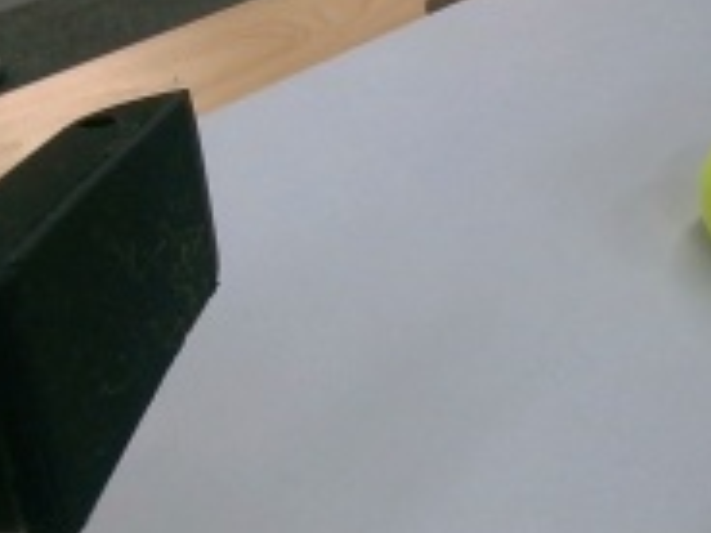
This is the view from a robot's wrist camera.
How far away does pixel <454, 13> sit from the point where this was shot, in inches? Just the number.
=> 18.9
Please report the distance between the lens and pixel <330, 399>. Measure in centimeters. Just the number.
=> 31.8
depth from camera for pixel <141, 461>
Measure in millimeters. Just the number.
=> 306
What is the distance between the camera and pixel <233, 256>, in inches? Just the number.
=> 14.4
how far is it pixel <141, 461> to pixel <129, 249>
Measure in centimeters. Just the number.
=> 23.6
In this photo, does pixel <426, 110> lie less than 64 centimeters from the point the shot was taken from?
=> Yes
